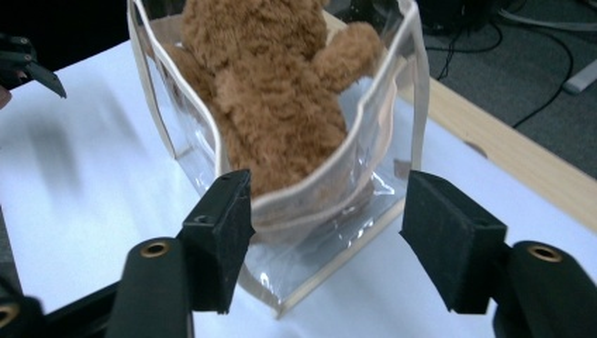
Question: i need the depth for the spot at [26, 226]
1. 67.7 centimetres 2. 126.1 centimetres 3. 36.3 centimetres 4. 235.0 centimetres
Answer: 3. 36.3 centimetres

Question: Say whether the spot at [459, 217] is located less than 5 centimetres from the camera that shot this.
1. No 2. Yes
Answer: 1. No

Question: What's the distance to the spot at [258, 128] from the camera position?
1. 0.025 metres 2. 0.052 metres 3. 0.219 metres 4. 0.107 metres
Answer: 3. 0.219 metres

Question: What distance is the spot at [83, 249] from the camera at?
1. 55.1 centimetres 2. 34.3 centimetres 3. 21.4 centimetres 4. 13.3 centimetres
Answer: 2. 34.3 centimetres

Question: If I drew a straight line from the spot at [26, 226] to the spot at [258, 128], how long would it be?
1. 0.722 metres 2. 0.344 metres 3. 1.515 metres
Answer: 2. 0.344 metres

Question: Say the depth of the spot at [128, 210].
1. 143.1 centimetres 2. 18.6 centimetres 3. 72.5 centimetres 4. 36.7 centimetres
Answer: 4. 36.7 centimetres

